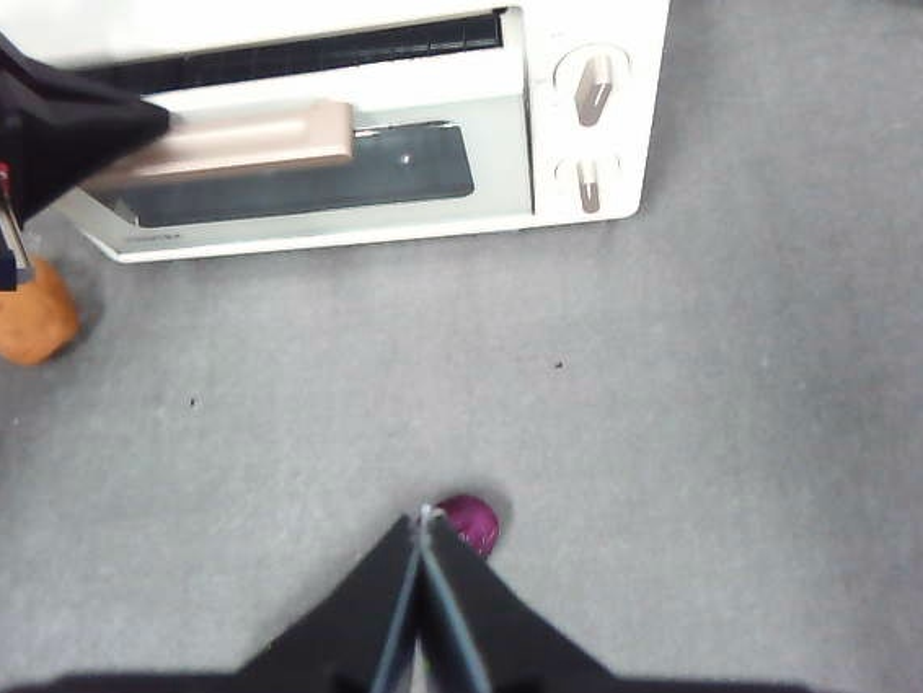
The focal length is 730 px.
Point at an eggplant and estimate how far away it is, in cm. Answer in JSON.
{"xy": [470, 520], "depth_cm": 39.9}
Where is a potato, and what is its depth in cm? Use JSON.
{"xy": [22, 313], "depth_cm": 49.5}
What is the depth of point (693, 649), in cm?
39.5
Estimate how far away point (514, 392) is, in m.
0.466
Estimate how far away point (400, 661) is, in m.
0.101
